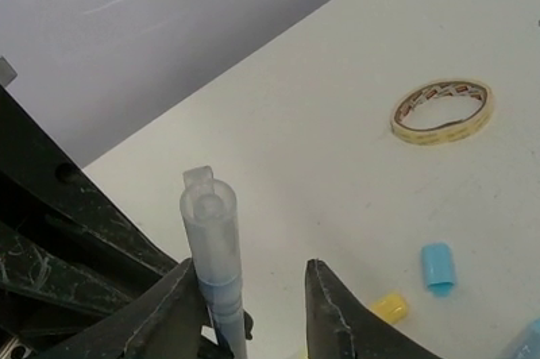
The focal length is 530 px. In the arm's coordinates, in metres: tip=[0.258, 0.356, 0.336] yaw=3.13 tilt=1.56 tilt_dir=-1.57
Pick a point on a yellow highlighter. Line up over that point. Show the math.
Yellow highlighter: at (392, 307)
Spot straight below the gripper: (254, 271)
Error right in the picture ≈ 0.010 m
Error up in the picture ≈ 0.138 m (measured in the arm's xy plane; from this camera angle, the point appears below the landing spot)
Picture right, in the arm's axes = (cos(yaw), sin(yaw)) = (cos(3.13), sin(3.13)) = (-1.000, 0.012)
Picture up, in the arm's axes = (-sin(yaw), cos(yaw)) = (-0.012, -1.000)
Move = error right * picture right + error up * picture up = 0.010 * (-1.000, 0.012) + 0.138 * (-0.012, -1.000) = (-0.012, -0.138) m
Target = tip + move = (0.258, 0.356) + (-0.012, -0.138) = (0.246, 0.218) m
Length of the move = sqrt((-0.012)^2 + (-0.138)^2) = 0.139 m
Lined up before moving (within 0.02 m)? 0.139 >= 0.02, so no
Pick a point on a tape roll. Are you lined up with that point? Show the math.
Tape roll: at (448, 131)
Spot straight below the gripper: (254, 271)
Error right in the picture ≈ 0.091 m
Error up in the picture ≈ 0.318 m
Picture right, in the arm's axes = (cos(yaw), sin(yaw)) = (cos(3.13), sin(3.13)) = (-1.000, 0.012)
Picture up, in the arm's axes = (-sin(yaw), cos(yaw)) = (-0.012, -1.000)
Move = error right * picture right + error up * picture up = 0.091 * (-1.000, 0.012) + 0.318 * (-0.012, -1.000) = (-0.095, -0.317) m
Target = tip + move = (0.258, 0.356) + (-0.095, -0.317) = (0.163, 0.039) m
Length of the move = sqrt((-0.095)^2 + (-0.317)^2) = 0.331 m
Lined up (within 0.02 m)? 0.331 >= 0.02, so no
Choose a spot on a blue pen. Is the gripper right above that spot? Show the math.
Blue pen: at (539, 339)
Spot straight below the gripper: (254, 271)
Error right in the picture ≈ 0.116 m
Error up in the picture ≈ 0.094 m (measured in the arm's xy plane; from this camera angle, the point appears below the landing spot)
Picture right, in the arm's axes = (cos(yaw), sin(yaw)) = (cos(3.13), sin(3.13)) = (-1.000, 0.012)
Picture up, in the arm's axes = (-sin(yaw), cos(yaw)) = (-0.012, -1.000)
Move = error right * picture right + error up * picture up = 0.116 * (-1.000, 0.012) + 0.094 * (-0.012, -1.000) = (-0.117, -0.093) m
Target = tip + move = (0.258, 0.356) + (-0.117, -0.093) = (0.141, 0.263) m
Length of the move = sqrt((-0.117)^2 + (-0.093)^2) = 0.149 m
Lined up (within 0.02 m)? 0.149 >= 0.02, so no
